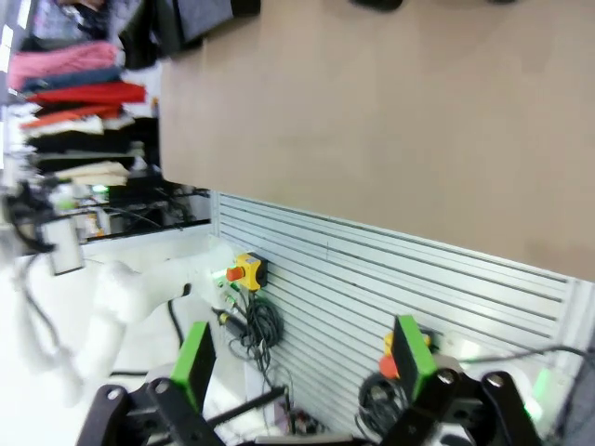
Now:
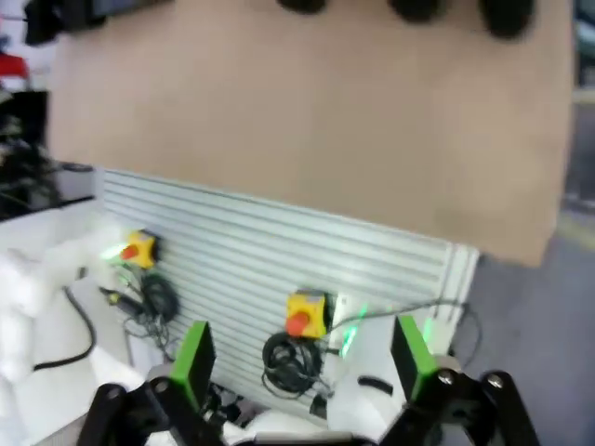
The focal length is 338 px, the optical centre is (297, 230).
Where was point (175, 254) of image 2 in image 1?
[283, 278]
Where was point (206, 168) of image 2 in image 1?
[301, 188]
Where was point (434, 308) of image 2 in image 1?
[552, 356]
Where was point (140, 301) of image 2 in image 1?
[246, 323]
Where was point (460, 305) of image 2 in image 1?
[581, 353]
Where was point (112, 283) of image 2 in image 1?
[220, 303]
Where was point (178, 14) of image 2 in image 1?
[266, 31]
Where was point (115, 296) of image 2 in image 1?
[224, 317]
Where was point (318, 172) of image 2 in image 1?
[414, 188]
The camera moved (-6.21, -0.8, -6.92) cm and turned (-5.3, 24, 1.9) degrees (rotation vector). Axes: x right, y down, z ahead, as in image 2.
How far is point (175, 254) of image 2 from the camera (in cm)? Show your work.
Match in image 1: (283, 278)
Lens distortion: too large to triangulate
Depth: about 85.5 cm
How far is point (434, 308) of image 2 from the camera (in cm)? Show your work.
Match in image 1: (552, 356)
Lens distortion: too large to triangulate
Depth: about 59.6 cm
